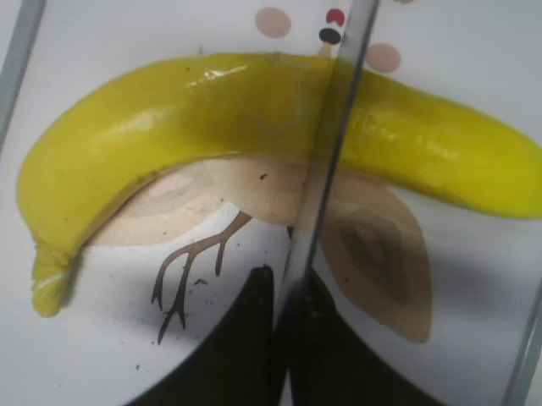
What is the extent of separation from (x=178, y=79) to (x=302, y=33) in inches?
2.17

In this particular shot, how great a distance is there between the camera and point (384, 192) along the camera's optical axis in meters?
0.150

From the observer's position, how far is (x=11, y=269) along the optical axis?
147 millimetres

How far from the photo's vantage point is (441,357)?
0.156m

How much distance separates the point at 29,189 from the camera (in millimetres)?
117

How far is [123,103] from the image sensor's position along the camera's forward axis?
113mm

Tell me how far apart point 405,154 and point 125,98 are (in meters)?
0.079

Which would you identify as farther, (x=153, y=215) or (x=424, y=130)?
(x=153, y=215)

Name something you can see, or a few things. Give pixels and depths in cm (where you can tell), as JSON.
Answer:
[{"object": "blade", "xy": [335, 127]}, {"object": "banana", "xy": [196, 110], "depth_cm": 11.5}]

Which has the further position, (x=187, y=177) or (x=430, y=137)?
(x=187, y=177)

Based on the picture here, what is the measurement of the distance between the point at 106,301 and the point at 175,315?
0.081 feet

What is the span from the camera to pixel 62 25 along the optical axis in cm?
14.2

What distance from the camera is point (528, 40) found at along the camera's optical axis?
5.88 inches

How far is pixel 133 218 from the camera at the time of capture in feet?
0.483

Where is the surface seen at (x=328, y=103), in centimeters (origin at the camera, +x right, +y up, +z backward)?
(1.5, 2.5, -11.7)

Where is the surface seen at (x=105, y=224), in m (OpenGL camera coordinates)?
(-0.059, -0.012, -0.147)

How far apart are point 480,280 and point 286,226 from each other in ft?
0.246
